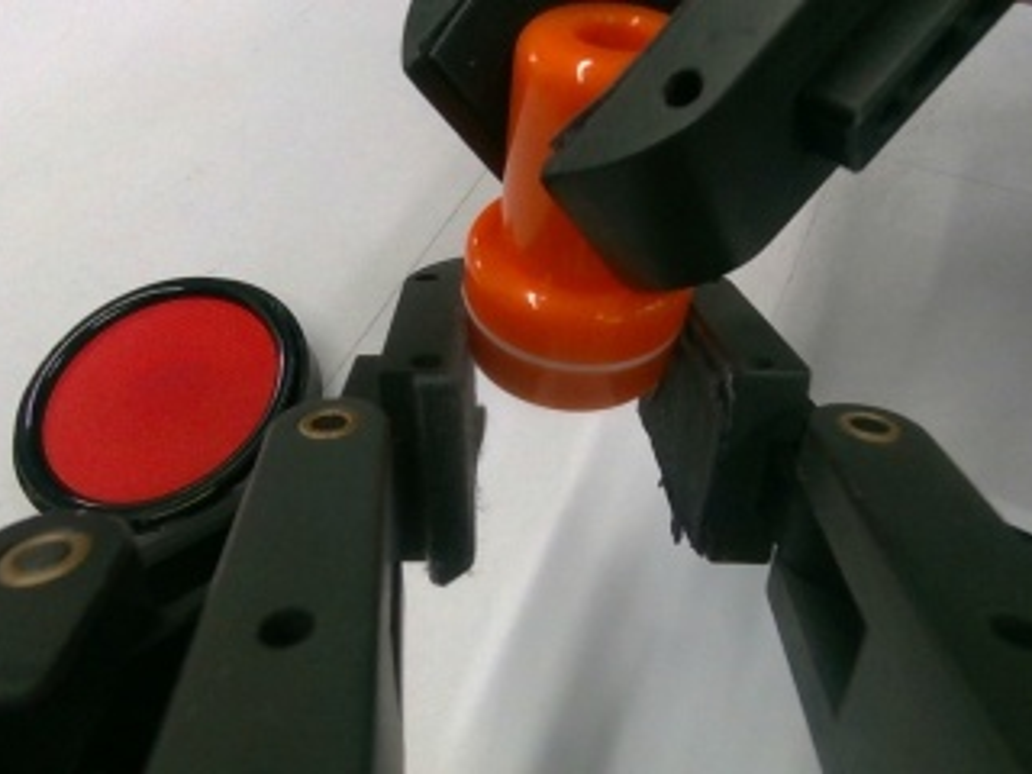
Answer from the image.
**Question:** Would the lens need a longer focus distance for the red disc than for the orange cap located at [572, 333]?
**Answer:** Yes.

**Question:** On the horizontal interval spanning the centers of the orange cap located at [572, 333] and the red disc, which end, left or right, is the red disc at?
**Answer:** Left.

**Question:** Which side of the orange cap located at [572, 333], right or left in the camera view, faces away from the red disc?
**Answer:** Right.

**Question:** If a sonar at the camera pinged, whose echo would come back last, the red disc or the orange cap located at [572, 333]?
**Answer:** The red disc.

